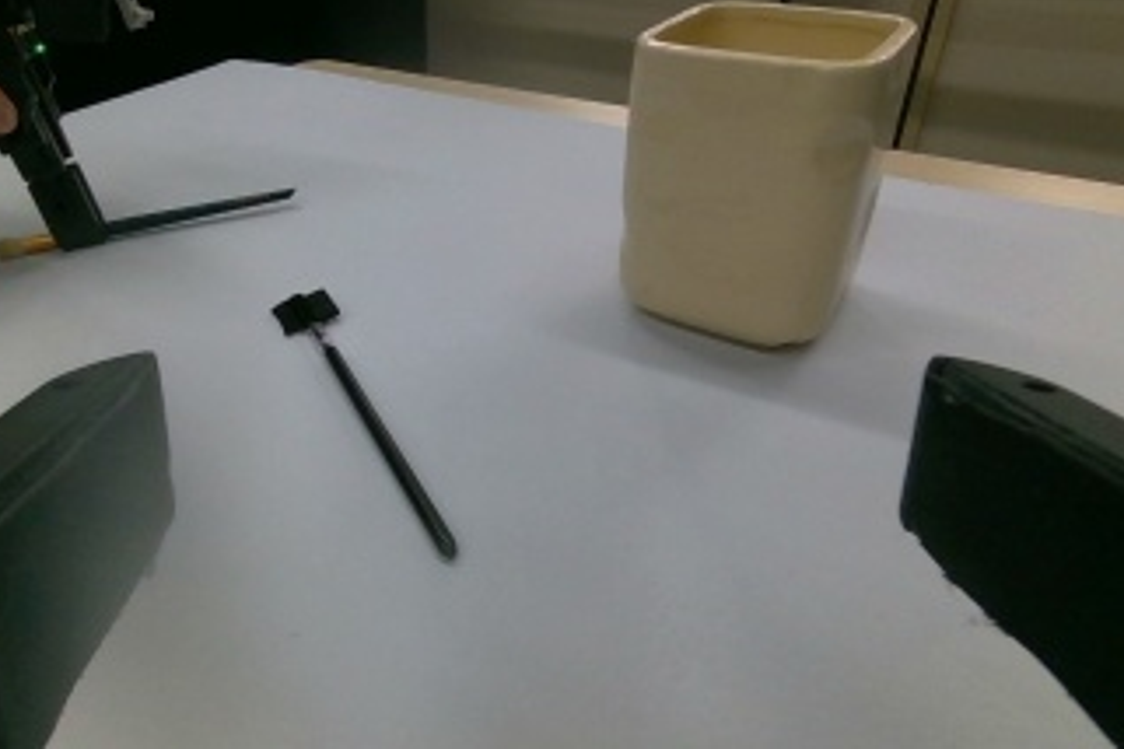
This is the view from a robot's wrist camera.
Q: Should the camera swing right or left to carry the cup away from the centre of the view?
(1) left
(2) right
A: (1) left
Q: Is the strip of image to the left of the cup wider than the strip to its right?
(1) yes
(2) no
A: (1) yes
